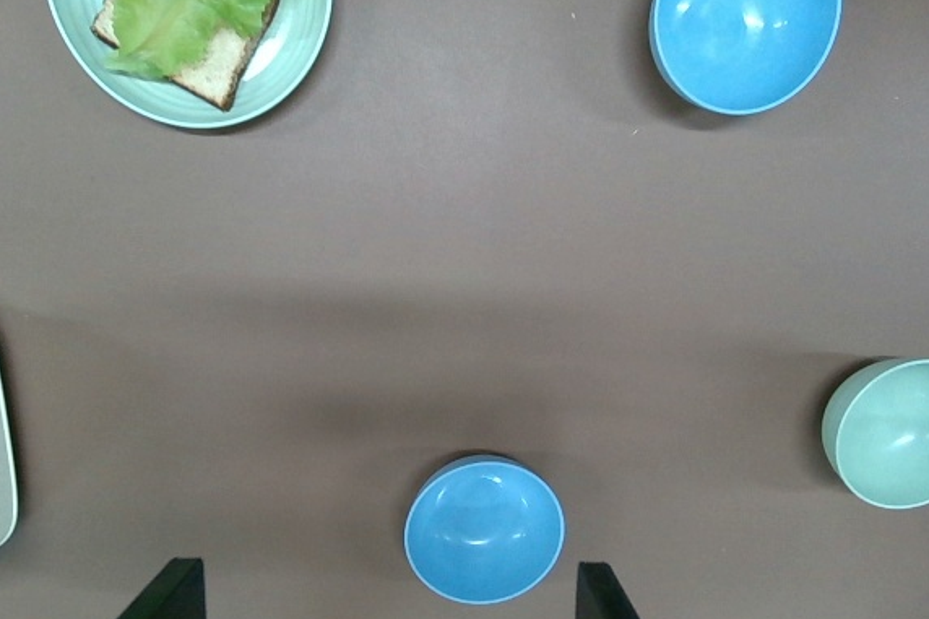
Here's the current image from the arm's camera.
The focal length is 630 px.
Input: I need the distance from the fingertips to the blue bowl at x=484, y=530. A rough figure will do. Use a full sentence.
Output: The blue bowl at x=484, y=530 sits 42 centimetres from the gripper's fingertips.
